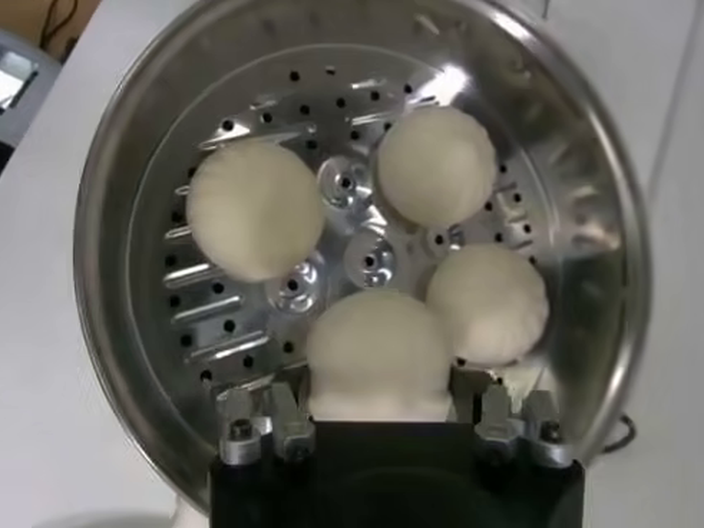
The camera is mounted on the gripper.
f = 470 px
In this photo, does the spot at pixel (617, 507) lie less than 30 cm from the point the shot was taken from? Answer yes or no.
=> no
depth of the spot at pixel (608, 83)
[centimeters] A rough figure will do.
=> About 56 cm from the camera.
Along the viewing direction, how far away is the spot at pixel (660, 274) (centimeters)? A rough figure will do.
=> It's roughly 54 cm from the lens.
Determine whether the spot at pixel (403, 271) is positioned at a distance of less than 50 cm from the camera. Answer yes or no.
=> yes
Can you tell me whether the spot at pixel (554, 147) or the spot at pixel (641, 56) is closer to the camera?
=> Going with the spot at pixel (554, 147).
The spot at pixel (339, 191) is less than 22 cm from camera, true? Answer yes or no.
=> no
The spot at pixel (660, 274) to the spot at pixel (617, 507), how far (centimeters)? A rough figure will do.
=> Straight line: 26 cm.
